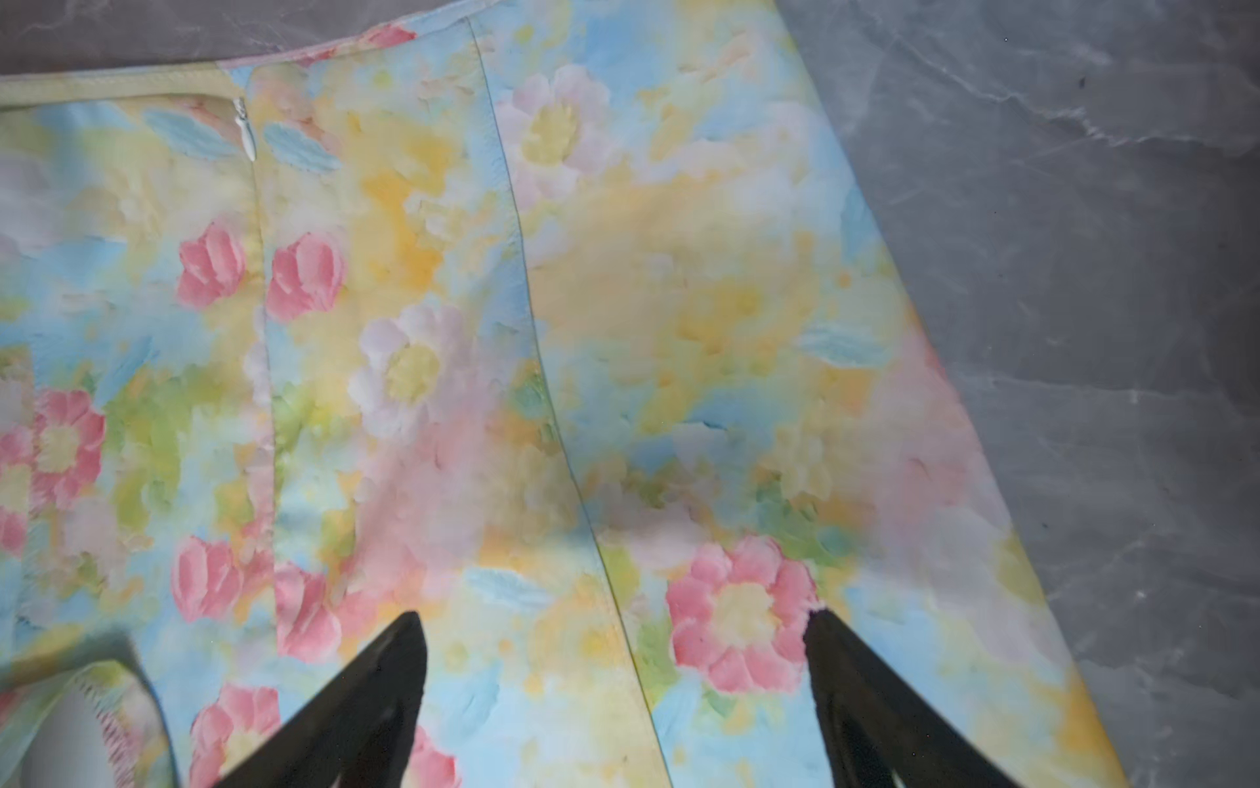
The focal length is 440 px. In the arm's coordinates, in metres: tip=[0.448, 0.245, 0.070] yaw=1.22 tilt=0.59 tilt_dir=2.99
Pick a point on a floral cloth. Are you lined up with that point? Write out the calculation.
Floral cloth: at (477, 340)
Going straight down, the gripper lands at: (632, 561)
Error right in the picture: about -0.055 m
Error up in the picture: about 0.071 m
Picture right, in the arm's axes = (cos(yaw), sin(yaw)) = (cos(1.22), sin(1.22)) = (0.344, 0.939)
Picture up, in the arm's axes = (-sin(yaw), cos(yaw)) = (-0.939, 0.344)
Move = error right * picture right + error up * picture up = -0.055 * (0.344, 0.939) + 0.071 * (-0.939, 0.344) = (-0.086, -0.027) m
Goal = tip + move = (0.448, 0.245) + (-0.086, -0.027) = (0.362, 0.218) m
Length of the move = sqrt((-0.086)^2 + (-0.027)^2) = 0.090 m
Lined up (within 0.02 m)? 0.090 >= 0.02, so no
